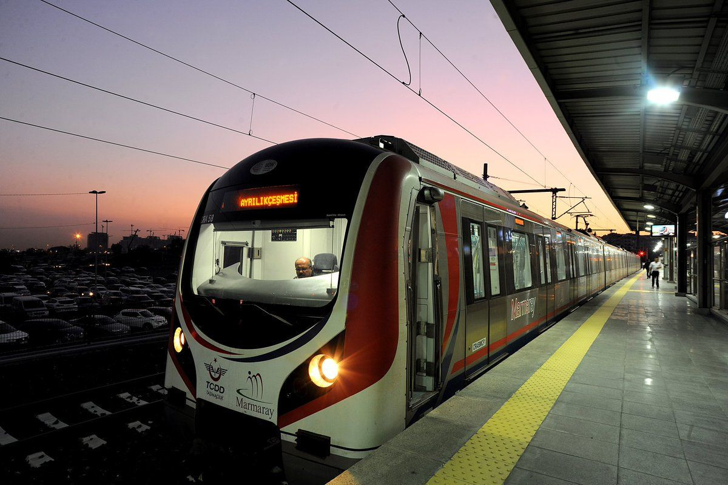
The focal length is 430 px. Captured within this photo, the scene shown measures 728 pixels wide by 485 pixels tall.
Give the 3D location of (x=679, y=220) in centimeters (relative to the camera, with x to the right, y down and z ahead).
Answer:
(1416, -98, 1906)

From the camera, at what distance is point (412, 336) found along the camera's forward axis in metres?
3.71

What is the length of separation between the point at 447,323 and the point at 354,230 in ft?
5.57

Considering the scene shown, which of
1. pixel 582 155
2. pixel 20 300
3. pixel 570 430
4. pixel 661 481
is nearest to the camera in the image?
pixel 661 481

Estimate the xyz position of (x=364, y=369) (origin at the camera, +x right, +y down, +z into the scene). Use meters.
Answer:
(0.00, 0.93, 3.11)

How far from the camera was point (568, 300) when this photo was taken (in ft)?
39.7

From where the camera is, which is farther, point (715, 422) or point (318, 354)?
point (715, 422)

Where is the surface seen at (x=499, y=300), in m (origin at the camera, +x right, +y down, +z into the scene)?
(1.93, 0.83, 6.05)

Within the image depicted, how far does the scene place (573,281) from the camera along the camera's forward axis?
42.5ft

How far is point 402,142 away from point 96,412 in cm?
582

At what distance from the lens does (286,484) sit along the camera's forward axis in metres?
3.89

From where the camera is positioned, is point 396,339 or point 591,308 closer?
point 396,339

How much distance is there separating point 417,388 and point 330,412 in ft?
4.01

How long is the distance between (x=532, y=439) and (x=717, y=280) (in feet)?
41.8

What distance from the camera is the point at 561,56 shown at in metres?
7.82

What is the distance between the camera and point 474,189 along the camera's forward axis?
561 centimetres

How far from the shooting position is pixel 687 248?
19516mm

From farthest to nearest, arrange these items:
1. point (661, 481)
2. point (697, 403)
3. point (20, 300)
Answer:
point (20, 300)
point (697, 403)
point (661, 481)

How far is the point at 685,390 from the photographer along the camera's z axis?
5.41m

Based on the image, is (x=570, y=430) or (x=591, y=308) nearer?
(x=570, y=430)

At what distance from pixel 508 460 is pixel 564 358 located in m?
4.12

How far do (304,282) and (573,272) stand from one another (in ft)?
38.4

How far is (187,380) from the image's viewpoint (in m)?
3.84
